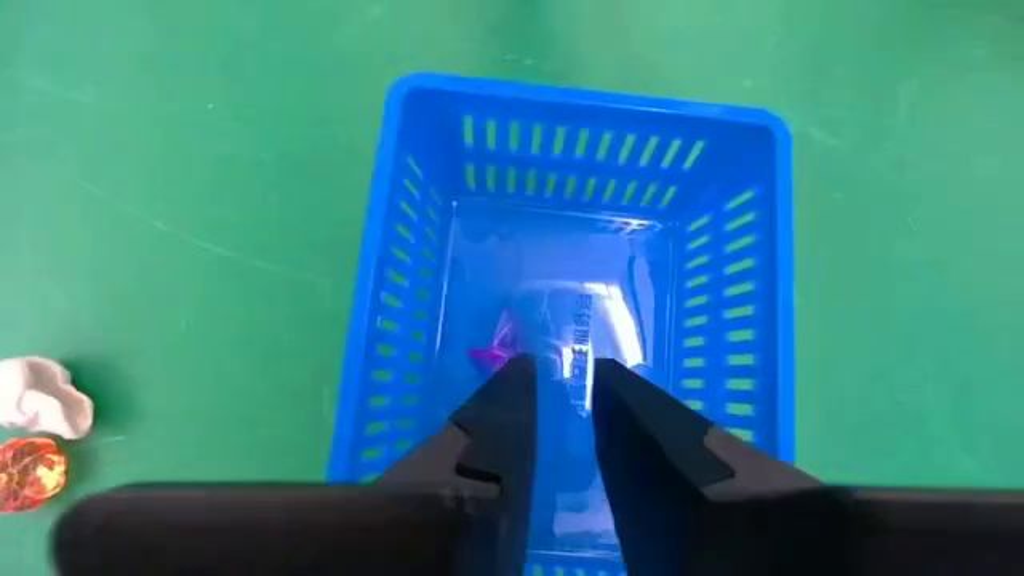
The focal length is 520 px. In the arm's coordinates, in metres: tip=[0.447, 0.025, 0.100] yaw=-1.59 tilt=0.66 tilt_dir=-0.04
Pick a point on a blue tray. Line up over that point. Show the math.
Blue tray: at (420, 224)
Where the gripper would land: (543, 406)
Gap right in the image ≈ -0.040 m
Gap up in the image ≈ 0.052 m
Image right, in the arm's axes = (cos(yaw), sin(yaw)) = (cos(-1.59), sin(-1.59)) = (-0.019, -1.000)
Image up, in the arm's axes = (-sin(yaw), cos(yaw)) = (1.000, -0.019)
Move = gap right · image right + gap up · image up = -0.040 · (-0.019, -1.000) + 0.052 · (1.000, -0.019) = (0.053, 0.039) m
Target = tip + move = (0.447, 0.025) + (0.053, 0.039) = (0.500, 0.064) m
Length of the move = √(0.053² + 0.039²) = 0.066 m
Lined up before moving (within 0.02 m)? 0.066 ≥ 0.02, so no
